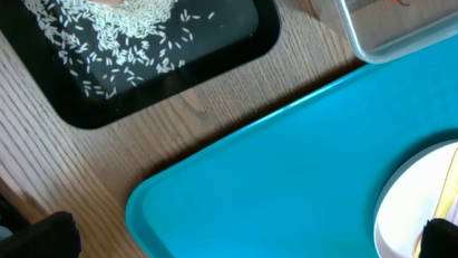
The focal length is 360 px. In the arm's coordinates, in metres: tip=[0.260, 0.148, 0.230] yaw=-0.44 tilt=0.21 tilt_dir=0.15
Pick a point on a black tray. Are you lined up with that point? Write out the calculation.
Black tray: pixel (223, 51)
Spot straight below the gripper: (203, 52)
Offset right in the picture ≈ 0.017 m
Offset up in the picture ≈ 0.000 m
Picture right, in the arm's axes = (cos(yaw), sin(yaw)) = (cos(-0.44), sin(-0.44)) = (0.905, -0.426)
Picture up, in the arm's axes = (-sin(yaw), cos(yaw)) = (0.426, 0.905)
Move = offset right × picture right + offset up × picture up = 0.017 × (0.905, -0.426) + 0.000 × (0.426, 0.905) = (0.015, -0.007) m
New position = tip + move = (0.260, 0.148) + (0.015, -0.007) = (0.275, 0.141) m
Distance to move = √(0.015² + (-0.007)²) = 0.017 m
Lined up (within 0.02 m)? 0.017 < 0.02, so yes
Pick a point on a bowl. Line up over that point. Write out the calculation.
Bowl: pixel (409, 196)
Spot straight below the gripper: (203, 52)
Offset right in the picture ≈ 0.222 m
Offset up in the picture ≈ -0.164 m
Picture right, in the arm's axes = (cos(yaw), sin(yaw)) = (cos(-0.44), sin(-0.44)) = (0.905, -0.426)
Picture up, in the arm's axes = (-sin(yaw), cos(yaw)) = (0.426, 0.905)
Move = offset right × picture right + offset up × picture up = 0.222 × (0.905, -0.426) + (-0.164) × (0.426, 0.905) = (0.131, -0.243) m
New position = tip + move = (0.260, 0.148) + (0.131, -0.243) = (0.391, -0.095) m
Distance to move = √(0.131² + (-0.243)²) = 0.276 m
Lined up to begin with (within 0.02 m)? 0.276 ≥ 0.02, so no
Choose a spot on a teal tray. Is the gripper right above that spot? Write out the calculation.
Teal tray: pixel (251, 219)
Spot straight below the gripper: (203, 52)
Offset right in the picture ≈ 0.045 m
Offset up in the picture ≈ -0.179 m
Picture right, in the arm's axes = (cos(yaw), sin(yaw)) = (cos(-0.44), sin(-0.44)) = (0.905, -0.426)
Picture up, in the arm's axes = (-sin(yaw), cos(yaw)) = (0.426, 0.905)
Move = offset right × picture right + offset up × picture up = 0.045 × (0.905, -0.426) + (-0.179) × (0.426, 0.905) = (-0.036, -0.181) m
New position = tip + move = (0.260, 0.148) + (-0.036, -0.181) = (0.224, -0.033) m
Distance to move = √((-0.036)² + (-0.181)²) = 0.185 m
Lined up (within 0.02 m)? 0.185 ≥ 0.02, so no
